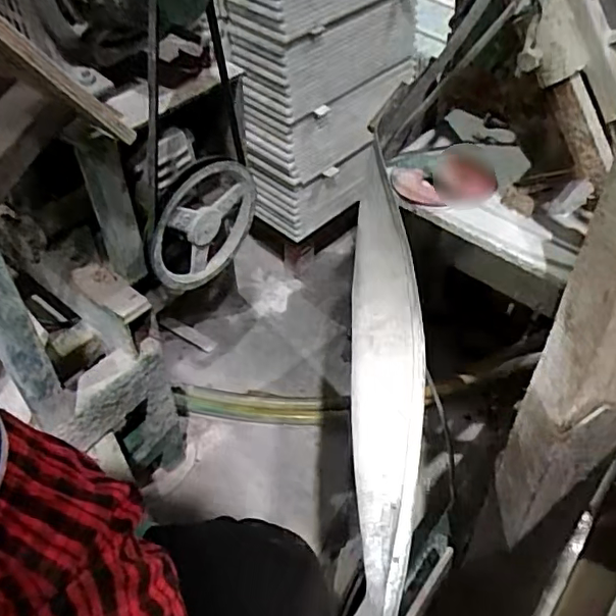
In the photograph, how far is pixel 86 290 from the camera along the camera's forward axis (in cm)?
85.2

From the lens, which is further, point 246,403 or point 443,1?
point 443,1

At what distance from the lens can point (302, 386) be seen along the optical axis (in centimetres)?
134.2

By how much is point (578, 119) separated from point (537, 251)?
157 millimetres

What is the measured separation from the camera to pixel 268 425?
1249 mm

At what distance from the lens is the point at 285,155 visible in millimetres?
1176

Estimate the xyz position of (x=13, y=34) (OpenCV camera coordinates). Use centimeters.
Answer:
(-23.3, -21.6, 47.0)

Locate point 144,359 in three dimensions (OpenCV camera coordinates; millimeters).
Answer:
(-248, 78, 902)

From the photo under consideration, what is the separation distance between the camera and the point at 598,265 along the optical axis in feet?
1.849

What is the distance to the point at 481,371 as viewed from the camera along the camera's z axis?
1.245m

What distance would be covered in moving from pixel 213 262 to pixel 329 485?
52.8 centimetres

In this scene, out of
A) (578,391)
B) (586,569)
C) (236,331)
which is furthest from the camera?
(236,331)

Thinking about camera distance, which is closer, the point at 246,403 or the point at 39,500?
the point at 39,500

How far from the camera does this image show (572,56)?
56.0cm

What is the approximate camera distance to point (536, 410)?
668 mm

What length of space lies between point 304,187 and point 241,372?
43.7 cm

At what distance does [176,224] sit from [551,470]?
1.794ft

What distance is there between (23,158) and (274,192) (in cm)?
66.8

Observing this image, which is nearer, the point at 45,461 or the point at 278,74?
the point at 45,461

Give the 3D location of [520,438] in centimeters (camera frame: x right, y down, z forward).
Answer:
(25.1, 15.3, 70.1)

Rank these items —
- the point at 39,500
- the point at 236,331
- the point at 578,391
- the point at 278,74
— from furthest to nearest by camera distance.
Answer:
the point at 236,331
the point at 278,74
the point at 578,391
the point at 39,500

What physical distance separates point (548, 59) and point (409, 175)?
0.776 feet

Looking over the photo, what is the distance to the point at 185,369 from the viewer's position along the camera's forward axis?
1312mm
